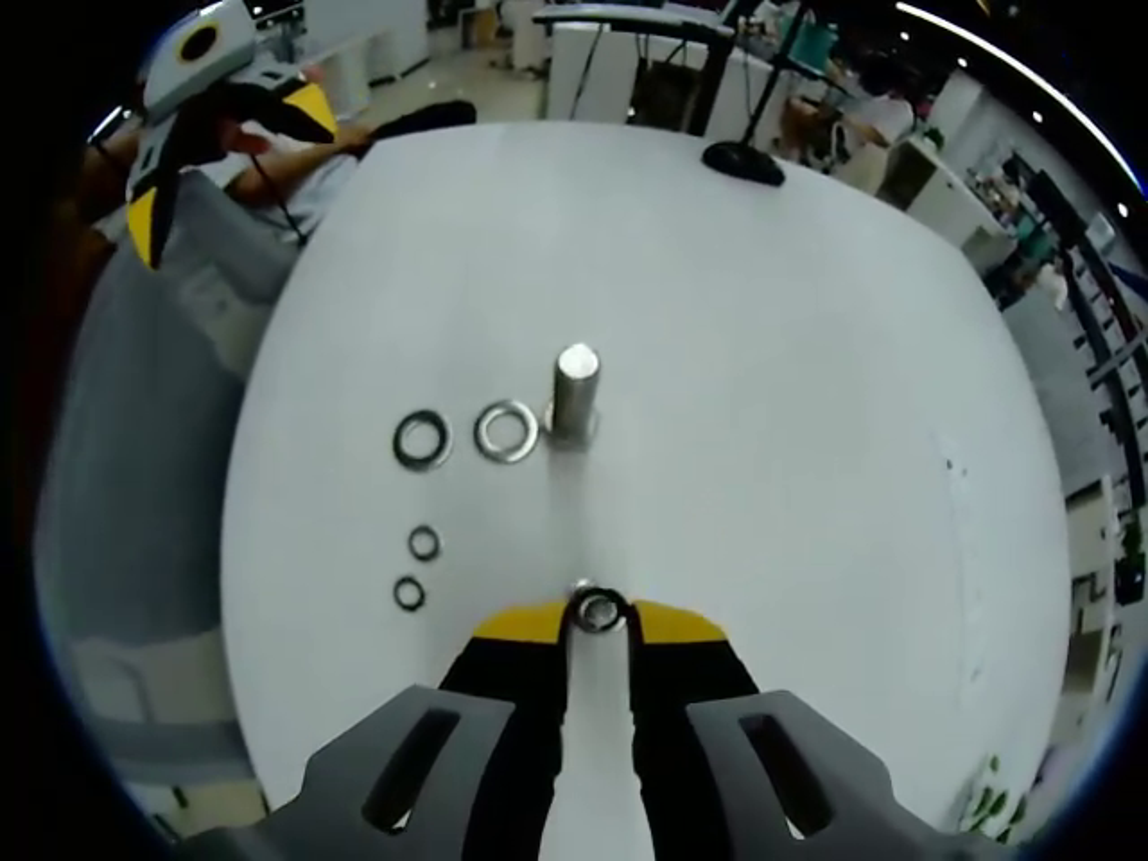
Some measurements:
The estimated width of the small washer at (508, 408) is 3.6 cm.
